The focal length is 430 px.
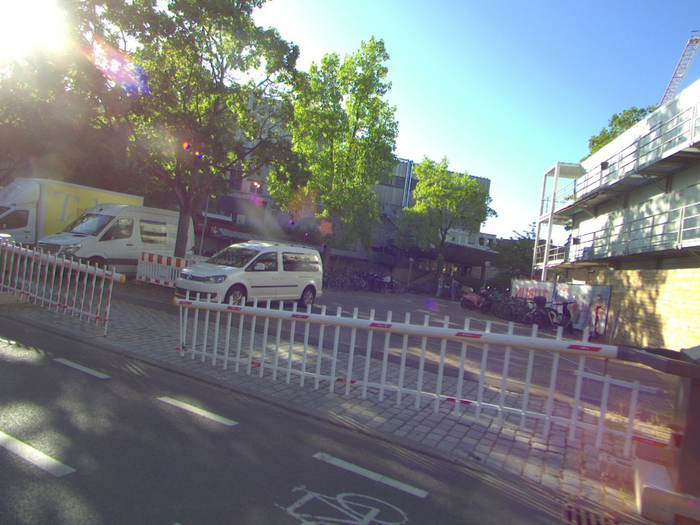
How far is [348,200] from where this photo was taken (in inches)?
1030

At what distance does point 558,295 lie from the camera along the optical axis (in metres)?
18.8

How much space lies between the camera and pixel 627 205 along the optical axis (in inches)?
695

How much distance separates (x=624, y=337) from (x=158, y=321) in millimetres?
14250

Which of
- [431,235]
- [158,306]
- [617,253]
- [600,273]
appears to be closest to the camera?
[158,306]

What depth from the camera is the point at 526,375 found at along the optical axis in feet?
25.1

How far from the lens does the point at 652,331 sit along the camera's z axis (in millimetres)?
12709

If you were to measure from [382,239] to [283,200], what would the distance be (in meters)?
30.5

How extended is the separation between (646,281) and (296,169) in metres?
11.7

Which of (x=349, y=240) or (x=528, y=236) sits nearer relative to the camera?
(x=349, y=240)

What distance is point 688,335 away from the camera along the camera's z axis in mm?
10783

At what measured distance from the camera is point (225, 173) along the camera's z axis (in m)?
15.3

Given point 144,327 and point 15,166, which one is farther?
point 15,166

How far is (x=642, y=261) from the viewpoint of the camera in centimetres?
1467

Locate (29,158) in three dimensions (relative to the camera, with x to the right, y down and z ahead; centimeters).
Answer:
(-1497, -466, 2054)

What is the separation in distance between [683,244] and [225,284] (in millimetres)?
12355

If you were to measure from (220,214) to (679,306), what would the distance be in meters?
41.9

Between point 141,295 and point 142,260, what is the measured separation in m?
2.15

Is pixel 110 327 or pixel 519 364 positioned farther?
pixel 519 364

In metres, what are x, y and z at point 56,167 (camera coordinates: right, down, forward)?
(-13.70, -4.26, 20.53)

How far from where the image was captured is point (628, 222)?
17474 mm

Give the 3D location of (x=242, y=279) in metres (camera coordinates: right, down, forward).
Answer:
(-2.77, 0.44, 11.17)

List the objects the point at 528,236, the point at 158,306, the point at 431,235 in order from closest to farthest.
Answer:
the point at 158,306
the point at 431,235
the point at 528,236
